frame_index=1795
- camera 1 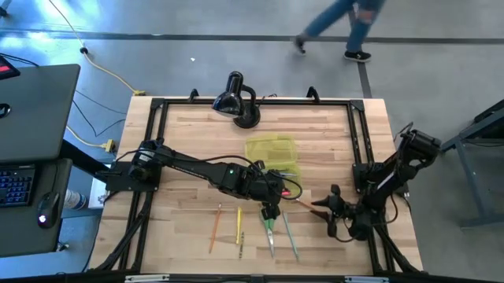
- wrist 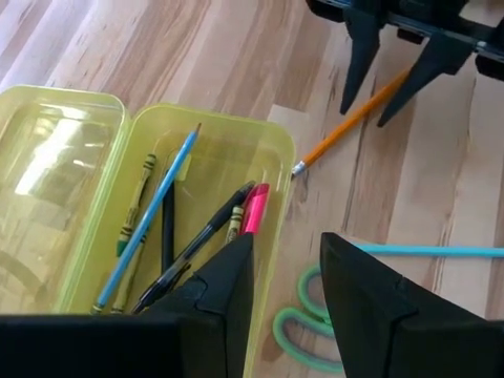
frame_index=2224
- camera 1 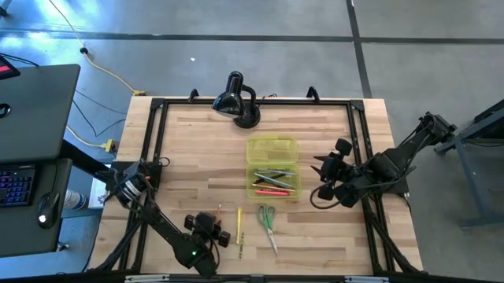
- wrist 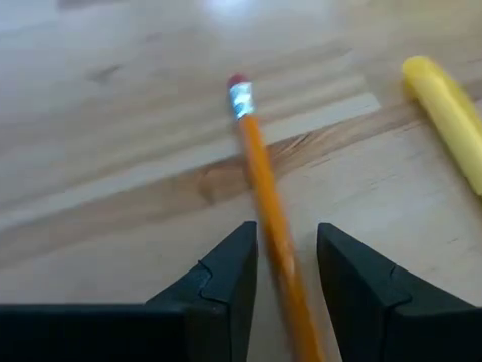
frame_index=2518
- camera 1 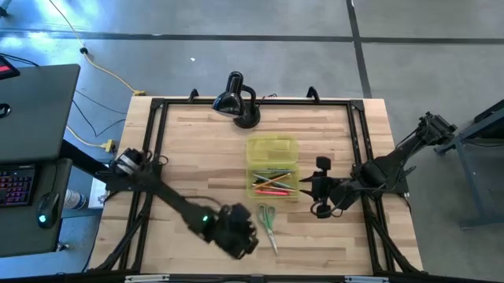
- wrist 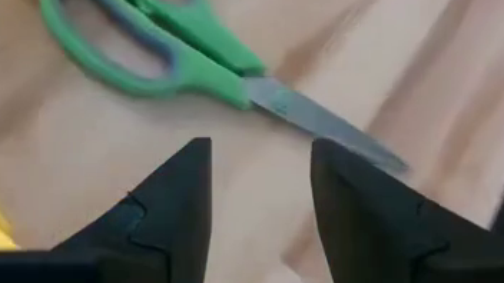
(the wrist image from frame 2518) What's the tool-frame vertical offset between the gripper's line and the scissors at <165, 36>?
up 5 millimetres
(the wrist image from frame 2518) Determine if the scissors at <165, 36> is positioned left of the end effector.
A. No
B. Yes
B
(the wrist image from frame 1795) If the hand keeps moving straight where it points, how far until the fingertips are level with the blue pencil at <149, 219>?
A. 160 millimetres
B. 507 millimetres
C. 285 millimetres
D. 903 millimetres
A
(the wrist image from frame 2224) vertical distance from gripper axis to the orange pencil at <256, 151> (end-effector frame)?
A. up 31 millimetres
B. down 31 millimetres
A
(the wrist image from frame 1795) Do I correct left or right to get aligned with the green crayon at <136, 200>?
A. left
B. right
A
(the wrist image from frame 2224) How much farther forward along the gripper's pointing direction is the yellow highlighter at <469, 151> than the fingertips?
6 millimetres
